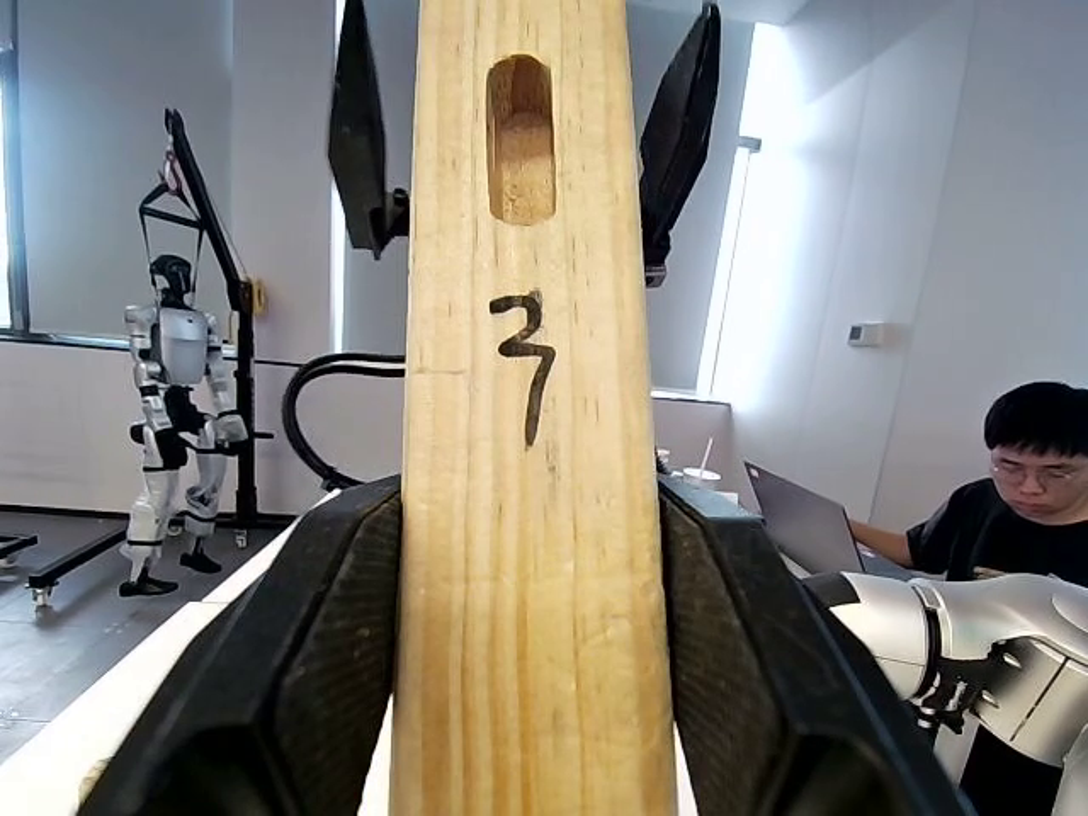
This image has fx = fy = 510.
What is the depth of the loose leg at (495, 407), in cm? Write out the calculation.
True span ≈ 4.0 cm
Endpoints: (405, 407), (651, 407)
Span in pixels = 651 - 405 = 246 px
Depth = focal length * true span / span in pixels = 510 * 4.0 / 246 = 8.3 cm
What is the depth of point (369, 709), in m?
0.072
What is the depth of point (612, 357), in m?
0.083
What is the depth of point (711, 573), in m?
0.069
